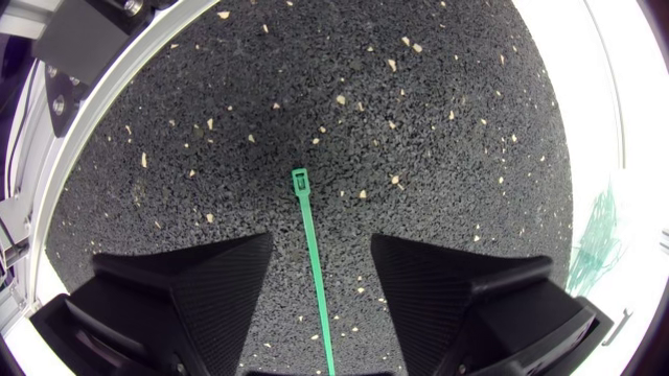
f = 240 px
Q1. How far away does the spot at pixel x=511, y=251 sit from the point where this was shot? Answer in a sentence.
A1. The spot at pixel x=511, y=251 has a depth from the camera of 16.4cm.

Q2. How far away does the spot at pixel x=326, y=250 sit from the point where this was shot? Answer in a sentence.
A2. The spot at pixel x=326, y=250 has a depth from the camera of 14.4cm.

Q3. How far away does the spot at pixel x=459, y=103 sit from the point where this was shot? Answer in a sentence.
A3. The spot at pixel x=459, y=103 has a depth from the camera of 13.4cm.

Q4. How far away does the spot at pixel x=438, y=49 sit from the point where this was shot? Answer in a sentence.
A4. The spot at pixel x=438, y=49 has a depth from the camera of 12.7cm.

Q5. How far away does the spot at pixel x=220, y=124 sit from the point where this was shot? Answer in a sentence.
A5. The spot at pixel x=220, y=124 has a depth from the camera of 12.5cm.

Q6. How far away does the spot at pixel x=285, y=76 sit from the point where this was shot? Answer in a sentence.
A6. The spot at pixel x=285, y=76 has a depth from the camera of 12.3cm.

